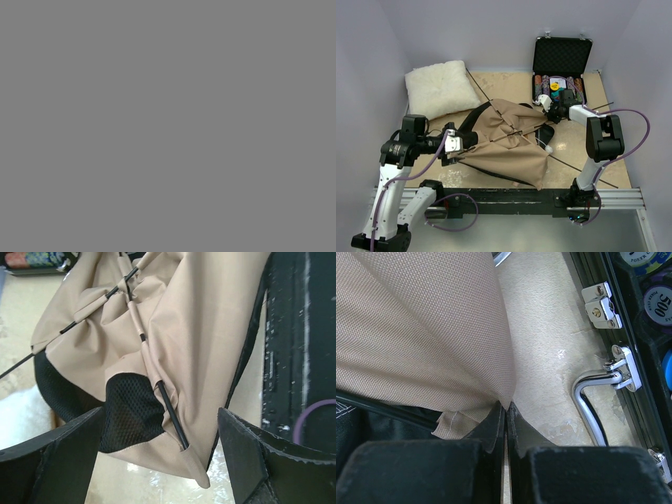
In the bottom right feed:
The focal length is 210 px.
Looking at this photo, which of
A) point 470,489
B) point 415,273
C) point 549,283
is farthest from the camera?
point 549,283

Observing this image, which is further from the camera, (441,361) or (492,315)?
(441,361)

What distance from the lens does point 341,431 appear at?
0.134m

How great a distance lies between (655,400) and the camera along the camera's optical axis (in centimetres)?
13.8

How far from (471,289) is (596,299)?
73 millimetres

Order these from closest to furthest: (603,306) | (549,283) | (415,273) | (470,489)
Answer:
(470,489), (415,273), (603,306), (549,283)

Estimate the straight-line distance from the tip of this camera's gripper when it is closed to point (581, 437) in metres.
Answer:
0.079

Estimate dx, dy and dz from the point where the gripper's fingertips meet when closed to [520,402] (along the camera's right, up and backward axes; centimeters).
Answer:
(1.1, 0.1, -1.1)

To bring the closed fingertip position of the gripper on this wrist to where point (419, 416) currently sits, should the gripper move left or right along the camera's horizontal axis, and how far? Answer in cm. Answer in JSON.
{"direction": "left", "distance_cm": 6.0}

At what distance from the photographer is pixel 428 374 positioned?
0.135 meters

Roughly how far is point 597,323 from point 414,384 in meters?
0.128

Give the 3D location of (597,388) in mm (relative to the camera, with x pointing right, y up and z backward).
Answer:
(73, -6, -170)

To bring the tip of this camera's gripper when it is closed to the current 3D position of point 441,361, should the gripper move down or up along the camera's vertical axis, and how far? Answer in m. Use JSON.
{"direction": "up", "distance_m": 0.030}

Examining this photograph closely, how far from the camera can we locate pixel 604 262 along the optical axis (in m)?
0.108

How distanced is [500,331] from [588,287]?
0.062 m

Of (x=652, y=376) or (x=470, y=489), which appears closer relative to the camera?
(x=470, y=489)

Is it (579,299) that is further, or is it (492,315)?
(579,299)

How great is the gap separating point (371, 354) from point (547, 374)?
119 mm

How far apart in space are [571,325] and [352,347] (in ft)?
0.474

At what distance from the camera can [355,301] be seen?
0.379 feet

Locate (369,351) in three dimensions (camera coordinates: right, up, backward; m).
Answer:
(-0.086, 0.018, -0.126)

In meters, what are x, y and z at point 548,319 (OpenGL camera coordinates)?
(0.029, 0.044, -0.147)

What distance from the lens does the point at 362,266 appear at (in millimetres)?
111

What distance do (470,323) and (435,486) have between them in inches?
3.46

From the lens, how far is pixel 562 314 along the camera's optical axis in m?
0.148

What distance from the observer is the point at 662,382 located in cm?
12.9

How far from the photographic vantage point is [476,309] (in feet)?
0.341
